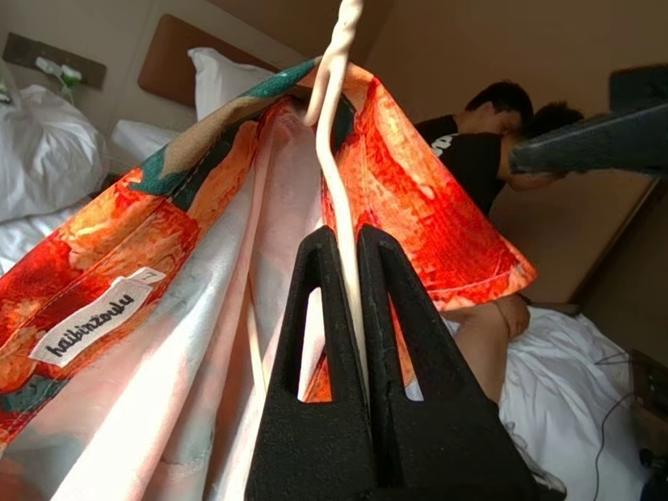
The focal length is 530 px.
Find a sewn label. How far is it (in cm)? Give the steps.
Position in the image: (109, 311)
Edges: (41, 361), (158, 271)
Apparent span = √((158 - 41)² + (361 - 271)²) = 148 px
Actual span ≈ 4.6 cm
Distance from the camera = focal length × actual span / apparent span = 530 × 4.6 / 148 = 16.5 cm
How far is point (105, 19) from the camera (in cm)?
203.6
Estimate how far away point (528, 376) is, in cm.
132.6
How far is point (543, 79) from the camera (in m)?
2.634
